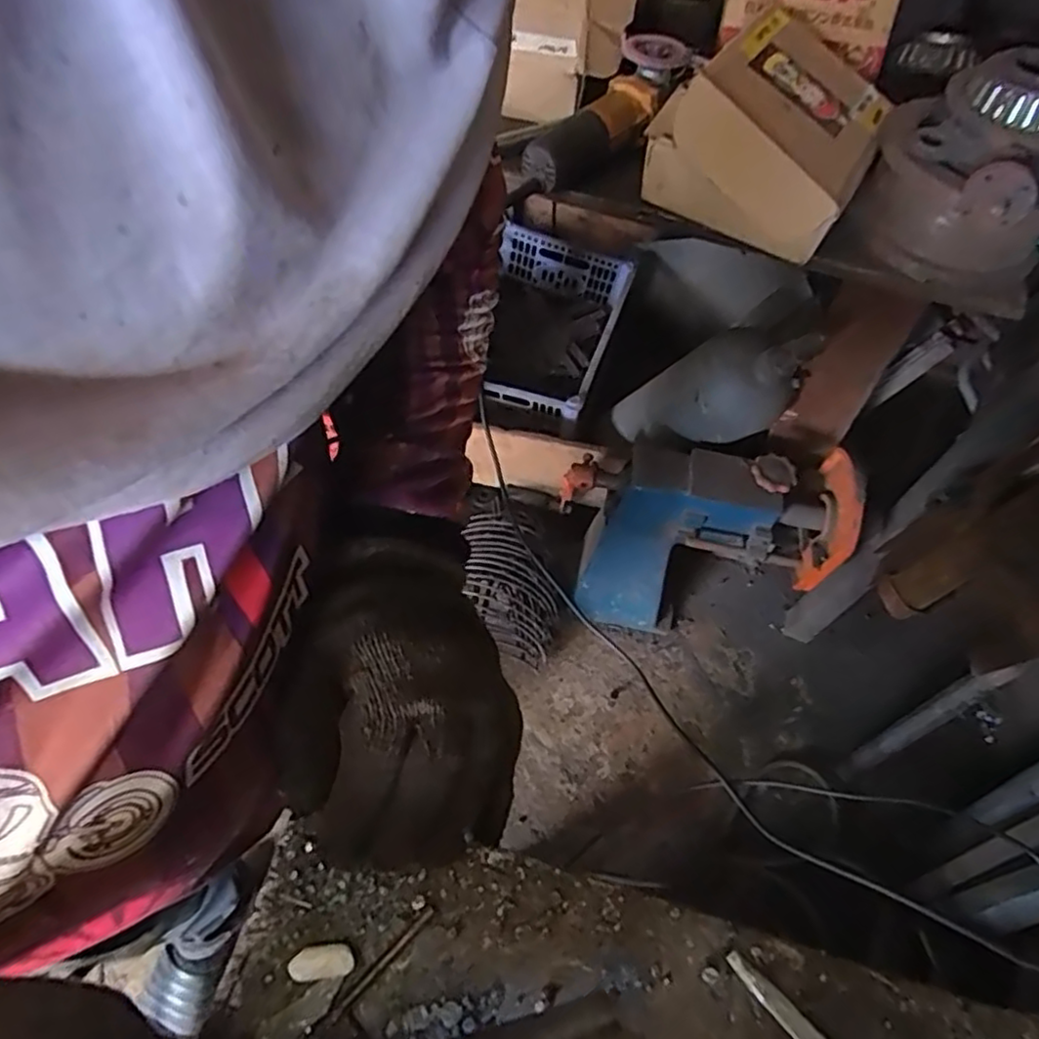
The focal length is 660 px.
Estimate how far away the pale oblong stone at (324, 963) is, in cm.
26.9
